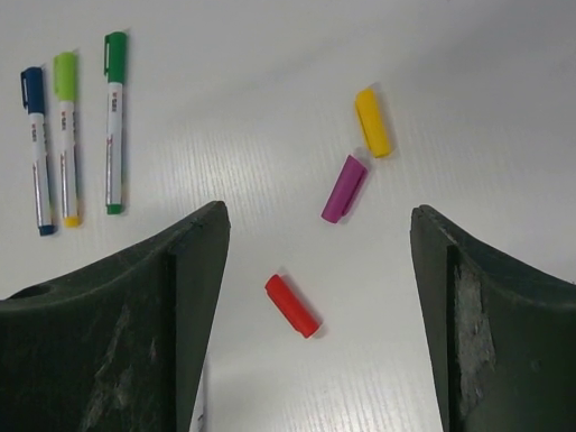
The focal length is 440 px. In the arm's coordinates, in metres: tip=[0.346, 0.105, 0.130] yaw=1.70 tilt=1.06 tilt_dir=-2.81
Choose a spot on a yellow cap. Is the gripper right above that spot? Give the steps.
Yellow cap: pixel (367, 101)
Going straight down, the gripper lands at: (399, 216)
Error right in the picture: about -0.017 m
Error up in the picture: about 0.069 m
Picture right, in the arm's axes = (cos(yaw), sin(yaw)) = (cos(1.70), sin(1.70)) = (-0.129, 0.992)
Picture up, in the arm's axes = (-sin(yaw), cos(yaw)) = (-0.992, -0.129)
Move = error right * picture right + error up * picture up = -0.017 * (-0.129, 0.992) + 0.069 * (-0.992, -0.129) = (-0.066, -0.026) m
New position = tip + move = (0.346, 0.105) + (-0.066, -0.026) = (0.280, 0.079) m
Length of the move = sqrt((-0.066)^2 + (-0.026)^2) = 0.071 m
Lined up (within 0.02 m)? 0.071 >= 0.02, so no
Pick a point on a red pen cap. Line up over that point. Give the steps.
Red pen cap: pixel (299, 316)
Going straight down, the gripper lands at: (399, 216)
Error right in the picture: about -0.060 m
Error up in the picture: about -0.060 m
Picture right, in the arm's axes = (cos(yaw), sin(yaw)) = (cos(1.70), sin(1.70)) = (-0.129, 0.992)
Picture up, in the arm's axes = (-sin(yaw), cos(yaw)) = (-0.992, -0.129)
Move = error right * picture right + error up * picture up = -0.060 * (-0.129, 0.992) + (-0.060) * (-0.992, -0.129) = (0.067, -0.052) m
New position = tip + move = (0.346, 0.105) + (0.067, -0.052) = (0.413, 0.053) m
Length of the move = sqrt(0.067^2 + (-0.052)^2) = 0.085 m
Lined up before the move (within 0.02 m)? 0.085 >= 0.02, so no
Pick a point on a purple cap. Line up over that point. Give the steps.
Purple cap: pixel (354, 173)
Going straight down, the gripper lands at: (399, 216)
Error right in the picture: about -0.025 m
Error up in the picture: about 0.025 m
Picture right, in the arm's axes = (cos(yaw), sin(yaw)) = (cos(1.70), sin(1.70)) = (-0.129, 0.992)
Picture up, in the arm's axes = (-sin(yaw), cos(yaw)) = (-0.992, -0.129)
Move = error right * picture right + error up * picture up = -0.025 * (-0.129, 0.992) + 0.025 * (-0.992, -0.129) = (-0.022, -0.028) m
New position = tip + move = (0.346, 0.105) + (-0.022, -0.028) = (0.324, 0.077) m
Length of the move = sqrt((-0.022)^2 + (-0.028)^2) = 0.036 m
Lined up before the move (within 0.02 m)? 0.036 >= 0.02, so no
